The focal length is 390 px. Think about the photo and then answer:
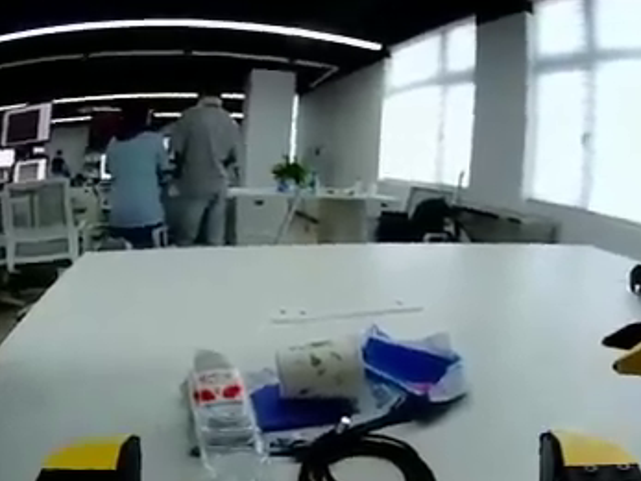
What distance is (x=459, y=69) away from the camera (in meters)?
3.471

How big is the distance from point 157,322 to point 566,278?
1116 millimetres

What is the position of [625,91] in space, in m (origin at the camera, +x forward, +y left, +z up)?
(1.908, -2.029, 1.067)

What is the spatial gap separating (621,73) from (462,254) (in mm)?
2084

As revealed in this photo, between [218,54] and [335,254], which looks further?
[218,54]

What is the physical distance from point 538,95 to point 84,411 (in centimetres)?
332.8

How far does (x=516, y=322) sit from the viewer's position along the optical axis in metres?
0.664

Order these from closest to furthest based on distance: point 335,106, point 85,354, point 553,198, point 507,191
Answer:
point 85,354 → point 553,198 → point 507,191 → point 335,106

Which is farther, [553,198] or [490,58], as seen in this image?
[490,58]

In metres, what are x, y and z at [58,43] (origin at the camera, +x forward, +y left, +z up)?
(3.864, 3.478, 2.710)

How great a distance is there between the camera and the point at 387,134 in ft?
15.459

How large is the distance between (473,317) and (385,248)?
1.989 feet

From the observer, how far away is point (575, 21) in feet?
7.127

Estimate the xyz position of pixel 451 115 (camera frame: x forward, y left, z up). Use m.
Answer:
(3.649, -1.301, 1.272)

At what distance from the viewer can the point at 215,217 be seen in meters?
2.908

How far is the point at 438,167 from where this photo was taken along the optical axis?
386.4cm

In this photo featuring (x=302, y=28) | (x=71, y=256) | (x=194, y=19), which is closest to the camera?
(x=71, y=256)

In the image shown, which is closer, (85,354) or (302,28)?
(85,354)

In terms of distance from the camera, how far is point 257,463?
0.980 ft

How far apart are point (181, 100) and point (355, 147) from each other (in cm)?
286.4

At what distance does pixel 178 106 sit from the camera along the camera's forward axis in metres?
5.714

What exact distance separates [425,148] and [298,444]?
13.359 ft

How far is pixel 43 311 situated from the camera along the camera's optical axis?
1.893 ft
